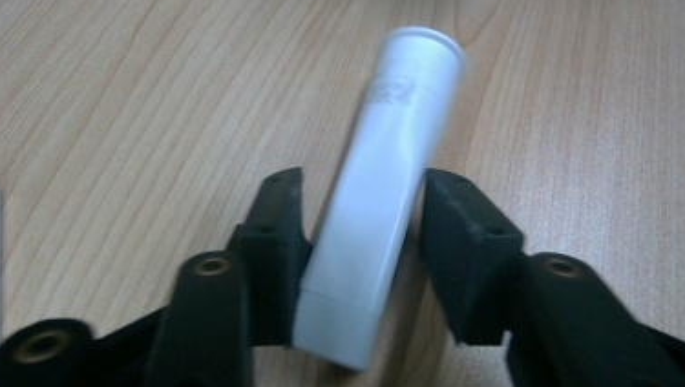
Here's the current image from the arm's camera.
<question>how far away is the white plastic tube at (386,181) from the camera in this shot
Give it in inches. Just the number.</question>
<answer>3.6</answer>
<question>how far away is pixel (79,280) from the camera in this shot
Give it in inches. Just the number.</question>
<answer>4.5</answer>
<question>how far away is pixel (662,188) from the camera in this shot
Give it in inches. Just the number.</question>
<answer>4.4</answer>
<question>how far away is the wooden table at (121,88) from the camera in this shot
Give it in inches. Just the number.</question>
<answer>5.7</answer>
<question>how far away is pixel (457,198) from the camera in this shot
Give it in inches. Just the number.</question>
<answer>3.2</answer>
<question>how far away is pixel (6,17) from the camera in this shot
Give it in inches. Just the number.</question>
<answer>6.6</answer>
